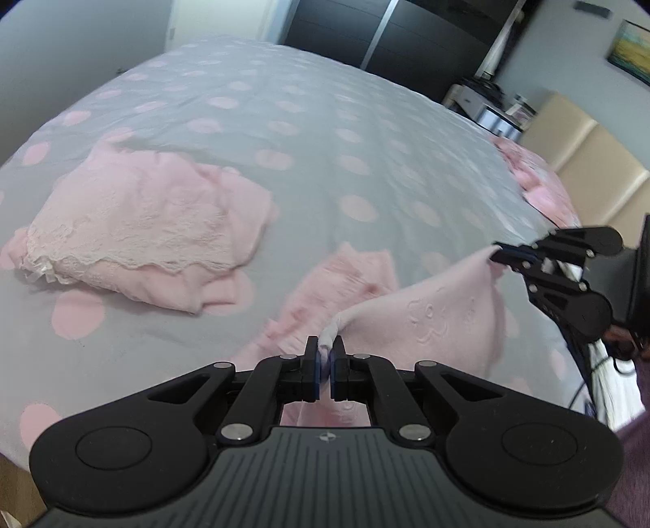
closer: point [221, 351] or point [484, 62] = point [221, 351]
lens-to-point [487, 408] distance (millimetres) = 63
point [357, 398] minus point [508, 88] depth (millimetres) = -1734
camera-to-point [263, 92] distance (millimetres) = 736
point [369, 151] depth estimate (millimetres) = 704
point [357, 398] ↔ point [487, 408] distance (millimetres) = 48
